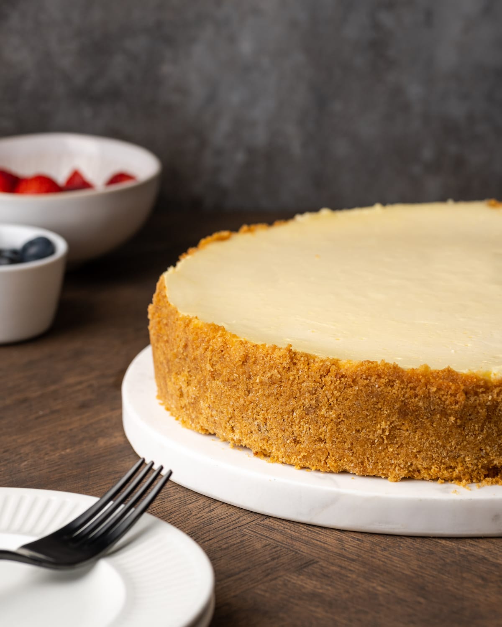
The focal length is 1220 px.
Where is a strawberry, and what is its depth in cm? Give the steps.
Position in the image: (37, 185)
Edges: (16, 187), (58, 185)
Apparent span = √((58 - 16)² + (187 - 185)²) = 42 px
True span ≈ 2.8 cm
Distance from the camera = focal length × true span / apparent span = 1220 × 2.8 / 42 = 81.3 cm
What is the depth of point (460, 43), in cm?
100.6
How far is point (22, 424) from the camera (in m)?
0.606
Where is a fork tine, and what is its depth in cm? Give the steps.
Position in the image: (102, 500)
Edges: (62, 532), (144, 460)
Apparent span = √((144 - 62)² + (532 - 460)²) = 109 px
True span ≈ 4.3 cm
Distance from the camera = focal length × true span / apparent span = 1220 × 4.3 / 109 = 48.1 cm
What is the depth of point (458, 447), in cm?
51.3
